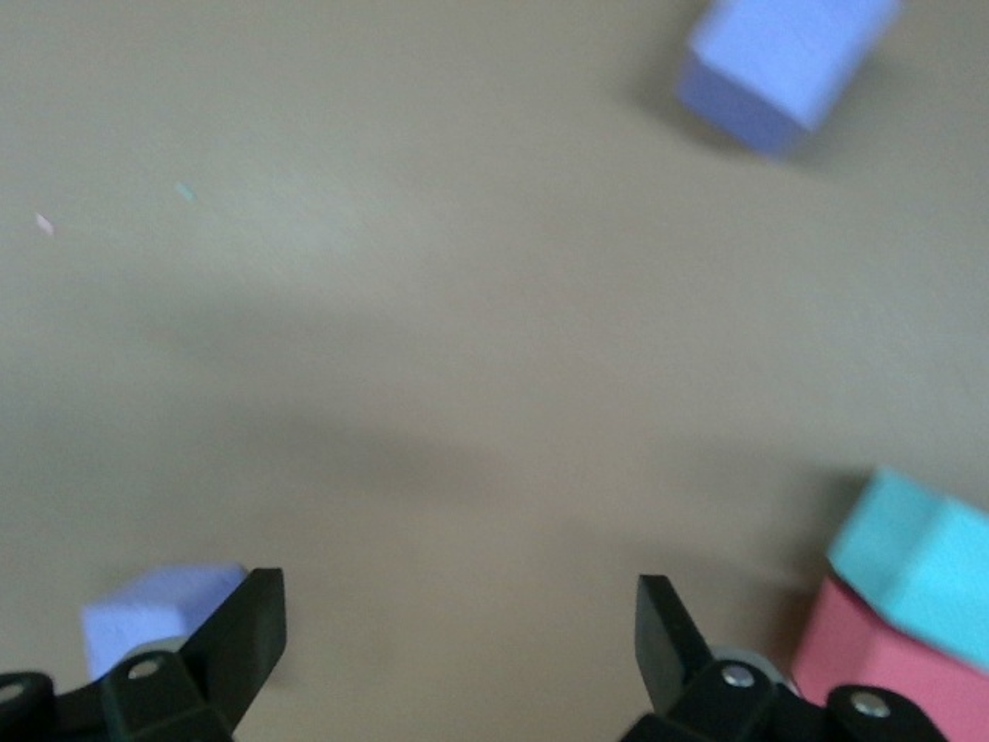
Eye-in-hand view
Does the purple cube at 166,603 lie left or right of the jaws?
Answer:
Left.
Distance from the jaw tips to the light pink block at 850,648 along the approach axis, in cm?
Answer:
11.6 centimetres ahead.
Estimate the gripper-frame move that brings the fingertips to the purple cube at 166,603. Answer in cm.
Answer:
In the tool frame, the offset from the fingertips to the purple cube at 166,603 is 17.5 centimetres left, 7.8 centimetres down and 16.0 centimetres forward.
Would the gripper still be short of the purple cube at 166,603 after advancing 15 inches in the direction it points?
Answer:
no
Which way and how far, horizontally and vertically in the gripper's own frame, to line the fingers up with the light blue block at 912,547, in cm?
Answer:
In the tool frame, pointing the fingers straight at the light blue block at 912,547 calls for a shift of 19.3 centimetres right and 2.2 centimetres down.
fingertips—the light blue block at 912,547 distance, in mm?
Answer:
The fingertips are 217 millimetres from the light blue block at 912,547.
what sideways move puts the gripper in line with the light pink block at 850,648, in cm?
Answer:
About 18.0 centimetres right.
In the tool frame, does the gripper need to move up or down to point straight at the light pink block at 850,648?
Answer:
In the gripper frame, the vertical direction toward the light pink block at 850,648 is down.
